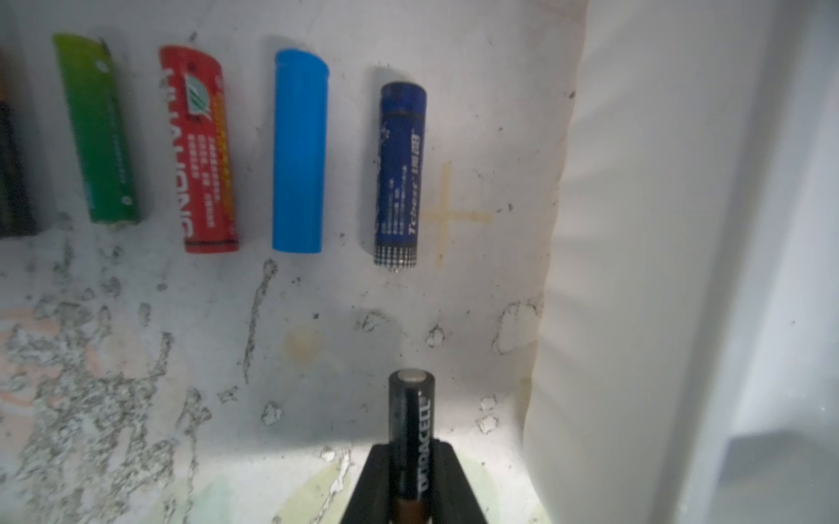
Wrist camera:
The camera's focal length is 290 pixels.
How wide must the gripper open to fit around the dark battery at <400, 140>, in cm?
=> Best guess: 1.2 cm.
